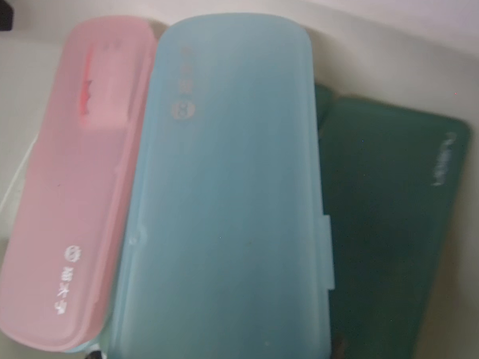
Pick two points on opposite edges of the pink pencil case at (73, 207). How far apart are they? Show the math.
Real span ≈ 20.6 cm
Edges: (39, 349), (120, 16)
Span in the image = √((120 − 39)² + (349 − 16)²) = 343 px
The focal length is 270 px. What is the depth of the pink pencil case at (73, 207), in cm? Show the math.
Distance from the camera = focal length × real span / span in the image = 270 × 20.6 / 343 = 16.2 cm
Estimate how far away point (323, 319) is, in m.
0.094
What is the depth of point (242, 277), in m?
0.099
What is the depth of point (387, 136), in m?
0.139
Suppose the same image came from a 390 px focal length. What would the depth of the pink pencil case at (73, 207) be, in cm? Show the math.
Distance from the camera = focal length × real span / span in the image = 390 × 20.6 / 343 = 23.4 cm
